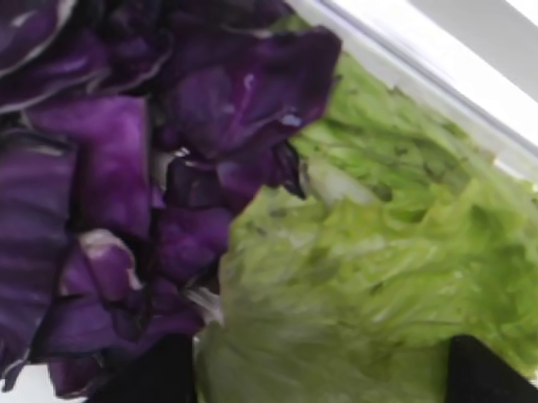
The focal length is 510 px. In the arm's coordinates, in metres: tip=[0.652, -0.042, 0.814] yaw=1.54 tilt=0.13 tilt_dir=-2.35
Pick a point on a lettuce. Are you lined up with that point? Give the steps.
Lettuce: at (403, 304)
Spot straight below the gripper: (321, 375)
Gap right in the image ≈ 0.017 m
Gap up in the image ≈ 0.020 m
Image right, in the arm's axes = (cos(yaw), sin(yaw)) = (cos(1.54), sin(1.54)) = (0.031, 1.000)
Image up, in the arm's axes = (-sin(yaw), cos(yaw)) = (-1.000, 0.031)
Move = gap right · image right + gap up · image up = 0.017 · (0.031, 1.000) + 0.020 · (-1.000, 0.031) = (-0.019, 0.018) m
Target = tip + move = (0.652, -0.042) + (-0.019, 0.018) = (0.633, -0.024) m
Distance to move = √((-0.019)² + 0.018²) = 0.026 m
Lined up (within 0.02 m)? 0.026 ≥ 0.02, so no
